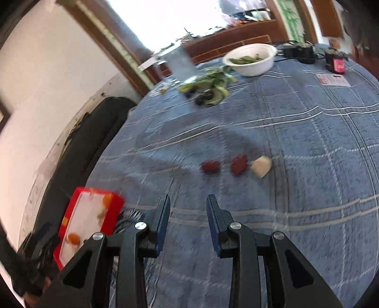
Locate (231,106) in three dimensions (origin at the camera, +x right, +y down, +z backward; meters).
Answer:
(0.084, -0.103, -0.259)

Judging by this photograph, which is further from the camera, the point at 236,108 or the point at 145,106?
the point at 145,106

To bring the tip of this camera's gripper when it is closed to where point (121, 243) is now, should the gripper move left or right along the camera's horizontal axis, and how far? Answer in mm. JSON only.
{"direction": "left", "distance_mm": 39}

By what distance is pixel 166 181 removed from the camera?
23.3 centimetres

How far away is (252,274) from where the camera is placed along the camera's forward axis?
42 millimetres

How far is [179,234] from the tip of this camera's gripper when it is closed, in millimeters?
69

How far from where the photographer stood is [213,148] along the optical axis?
0.224 metres

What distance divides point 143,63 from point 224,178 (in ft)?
4.108

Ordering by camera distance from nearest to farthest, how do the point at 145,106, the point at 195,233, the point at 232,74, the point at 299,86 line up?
the point at 195,233 < the point at 299,86 < the point at 232,74 < the point at 145,106

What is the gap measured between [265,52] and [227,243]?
426mm

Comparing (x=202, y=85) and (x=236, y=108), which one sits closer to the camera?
(x=236, y=108)

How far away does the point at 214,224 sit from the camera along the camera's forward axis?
0.081 metres

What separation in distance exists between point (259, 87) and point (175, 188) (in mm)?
258

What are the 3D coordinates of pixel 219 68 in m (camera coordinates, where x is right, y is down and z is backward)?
(0.098, -0.284, -0.379)

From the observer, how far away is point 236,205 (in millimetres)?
154

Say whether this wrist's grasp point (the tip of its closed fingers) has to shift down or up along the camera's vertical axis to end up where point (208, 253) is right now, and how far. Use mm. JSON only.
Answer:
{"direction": "down", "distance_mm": 65}

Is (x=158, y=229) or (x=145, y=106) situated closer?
(x=158, y=229)

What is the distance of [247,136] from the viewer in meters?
0.200

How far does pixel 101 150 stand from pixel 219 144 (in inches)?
41.93

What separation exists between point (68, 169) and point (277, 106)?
1212 millimetres

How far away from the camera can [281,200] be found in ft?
0.416

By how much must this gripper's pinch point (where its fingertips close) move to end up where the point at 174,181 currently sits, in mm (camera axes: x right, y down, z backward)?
(-23, -3, -96)

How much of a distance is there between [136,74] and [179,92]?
1219mm

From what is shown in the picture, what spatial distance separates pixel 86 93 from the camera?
3.553 feet

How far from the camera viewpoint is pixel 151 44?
104.9 cm

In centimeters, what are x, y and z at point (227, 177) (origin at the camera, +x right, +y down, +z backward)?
(5.1, 2.2, -18.2)

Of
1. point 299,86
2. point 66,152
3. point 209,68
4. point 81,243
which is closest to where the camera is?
point 299,86
